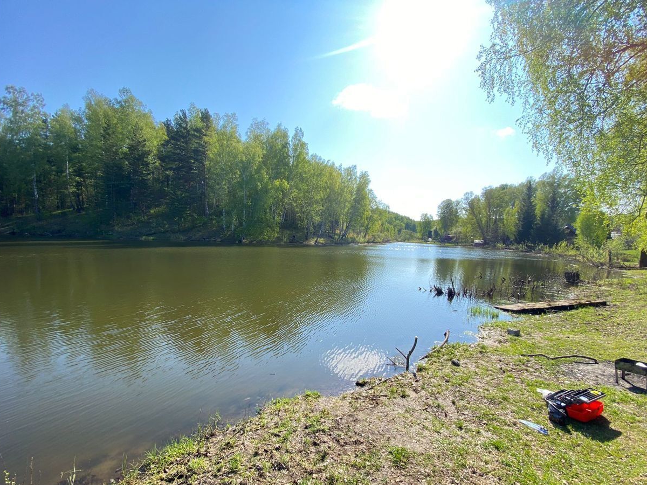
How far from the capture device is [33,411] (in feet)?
20.9

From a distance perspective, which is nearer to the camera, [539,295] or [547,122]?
[547,122]

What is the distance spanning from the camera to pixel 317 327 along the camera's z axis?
12530 millimetres

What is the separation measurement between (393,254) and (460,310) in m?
33.8

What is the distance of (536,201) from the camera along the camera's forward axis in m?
66.9

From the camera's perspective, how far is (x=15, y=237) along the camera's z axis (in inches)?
1702

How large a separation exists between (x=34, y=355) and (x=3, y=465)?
17.2 feet

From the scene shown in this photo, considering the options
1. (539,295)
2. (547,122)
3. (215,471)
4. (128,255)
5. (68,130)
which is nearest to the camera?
(215,471)

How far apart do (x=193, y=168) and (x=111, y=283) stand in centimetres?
3946

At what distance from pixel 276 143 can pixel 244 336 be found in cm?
5074

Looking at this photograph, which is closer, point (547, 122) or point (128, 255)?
point (547, 122)

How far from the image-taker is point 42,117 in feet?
168

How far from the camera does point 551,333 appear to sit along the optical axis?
11536mm

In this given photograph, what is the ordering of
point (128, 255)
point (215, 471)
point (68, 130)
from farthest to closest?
point (68, 130) → point (128, 255) → point (215, 471)

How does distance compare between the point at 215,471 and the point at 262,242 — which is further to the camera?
the point at 262,242

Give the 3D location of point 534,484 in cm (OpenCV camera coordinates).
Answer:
(276, 317, 373)

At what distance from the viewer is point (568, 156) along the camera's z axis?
450 inches

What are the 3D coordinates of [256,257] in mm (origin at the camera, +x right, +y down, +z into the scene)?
(-7396, 1716, 32334)

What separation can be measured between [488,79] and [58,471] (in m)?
15.1

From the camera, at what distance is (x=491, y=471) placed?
160 inches

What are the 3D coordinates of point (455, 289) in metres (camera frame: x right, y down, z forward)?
(10.34, 3.69, 22.38)

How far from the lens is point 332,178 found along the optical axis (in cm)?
6307

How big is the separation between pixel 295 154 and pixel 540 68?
50.9m
